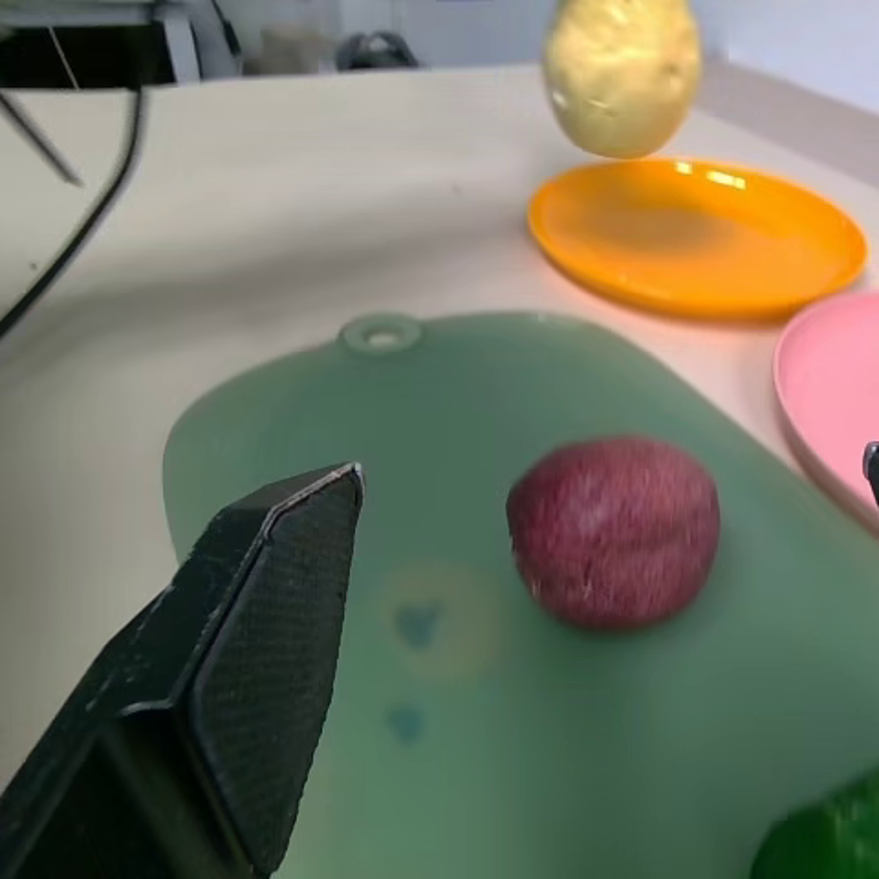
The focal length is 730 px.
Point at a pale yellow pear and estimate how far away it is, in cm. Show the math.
Location: (623, 75)
Edges: (544, 79), (700, 79)
Size in pixels = 700 - 544 = 156 px
True size ≈ 7.1 cm
Distance from the camera = focal length × true size / size in pixels = 730 × 7.1 / 156 = 33.2 cm
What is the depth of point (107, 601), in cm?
22.1
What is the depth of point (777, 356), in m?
0.314
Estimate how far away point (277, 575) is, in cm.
7.1
